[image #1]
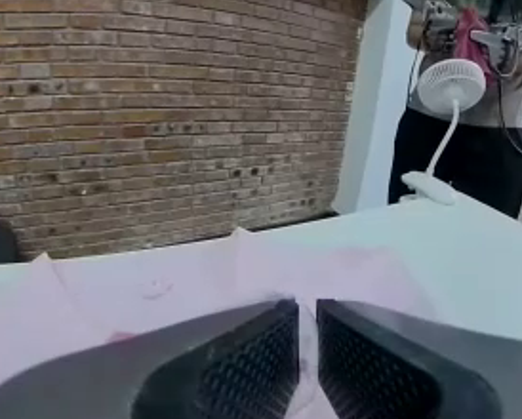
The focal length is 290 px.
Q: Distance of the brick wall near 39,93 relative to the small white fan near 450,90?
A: 50.5 inches
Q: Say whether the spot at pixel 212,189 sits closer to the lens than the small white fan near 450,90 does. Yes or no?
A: No
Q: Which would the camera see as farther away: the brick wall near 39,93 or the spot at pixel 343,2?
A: The spot at pixel 343,2
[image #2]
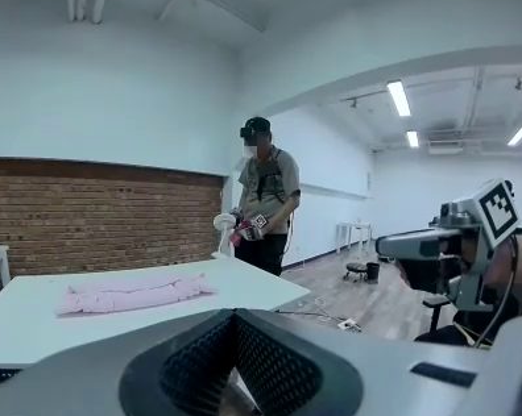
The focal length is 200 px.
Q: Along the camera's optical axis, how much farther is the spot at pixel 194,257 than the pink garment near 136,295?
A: 60.9 inches
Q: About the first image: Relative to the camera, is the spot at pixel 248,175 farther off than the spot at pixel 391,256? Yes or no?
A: Yes
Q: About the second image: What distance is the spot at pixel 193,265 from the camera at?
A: 39.4 inches
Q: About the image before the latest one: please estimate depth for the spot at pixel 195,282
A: 11.0 inches
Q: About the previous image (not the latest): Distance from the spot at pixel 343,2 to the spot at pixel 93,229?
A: 63.9 inches
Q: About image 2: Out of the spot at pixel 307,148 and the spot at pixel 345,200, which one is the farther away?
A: The spot at pixel 345,200
